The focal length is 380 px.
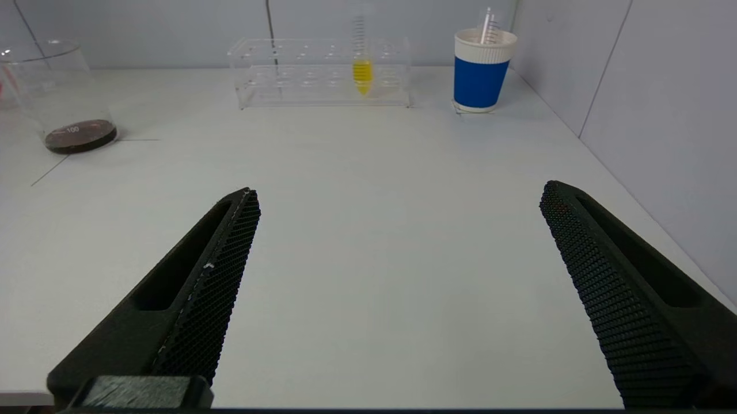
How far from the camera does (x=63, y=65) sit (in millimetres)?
375

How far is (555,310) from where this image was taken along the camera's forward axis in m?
0.256

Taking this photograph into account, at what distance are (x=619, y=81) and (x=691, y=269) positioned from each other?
0.198 m

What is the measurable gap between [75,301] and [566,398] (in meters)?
0.326

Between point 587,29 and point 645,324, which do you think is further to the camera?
point 587,29

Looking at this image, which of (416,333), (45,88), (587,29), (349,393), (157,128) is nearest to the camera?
(349,393)

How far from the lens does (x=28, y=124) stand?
483 millimetres

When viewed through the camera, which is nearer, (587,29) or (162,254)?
(162,254)

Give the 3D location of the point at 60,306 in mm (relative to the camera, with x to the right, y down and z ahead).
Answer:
(-217, 66, 259)

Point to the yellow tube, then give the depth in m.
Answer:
[362,73], 0.499 m

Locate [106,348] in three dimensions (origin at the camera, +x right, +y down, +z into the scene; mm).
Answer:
(-49, 25, 69)

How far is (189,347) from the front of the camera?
0.253 ft

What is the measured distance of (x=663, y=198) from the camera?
12.71 inches

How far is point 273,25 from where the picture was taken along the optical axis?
616mm

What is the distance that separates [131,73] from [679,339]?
778mm

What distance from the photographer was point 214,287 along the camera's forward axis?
0.089 metres

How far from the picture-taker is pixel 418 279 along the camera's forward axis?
0.913ft

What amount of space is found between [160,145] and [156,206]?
0.408ft
